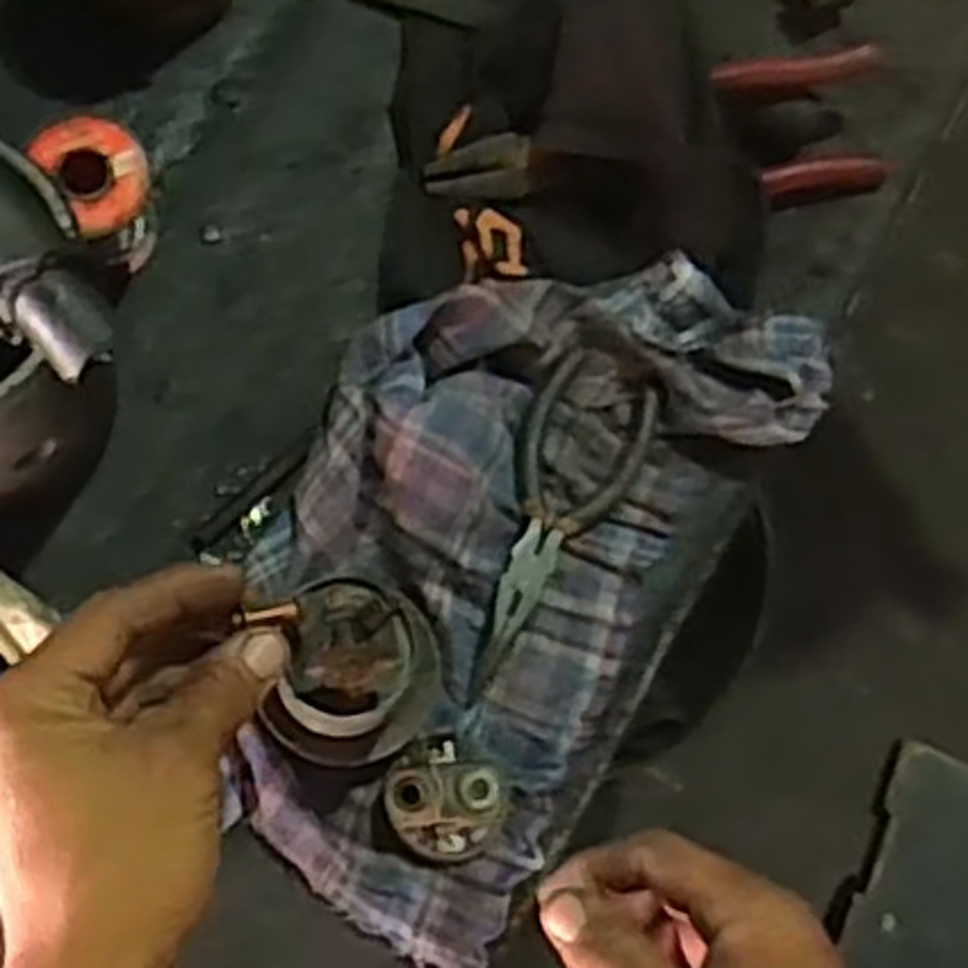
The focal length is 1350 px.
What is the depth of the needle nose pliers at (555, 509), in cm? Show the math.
Edge pixels: (641, 353), (473, 693)
True size across the line of sight ≈ 15.6 cm
Size in pixels = √((641 − 473)² + (693 − 353)²) = 379 px
Depth = focal length × true size ÷ size in pixels = 1350 × 15.6 ÷ 379 = 55.6 cm
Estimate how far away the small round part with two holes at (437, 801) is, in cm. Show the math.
Edge pixels: (444, 735), (444, 868)
True size across the line of sight ≈ 5.1 cm
Size in pixels = 868 − 735 = 133 px
Depth = focal length × true size ÷ size in pixels = 1350 × 5.1 ÷ 133 = 51.8 cm
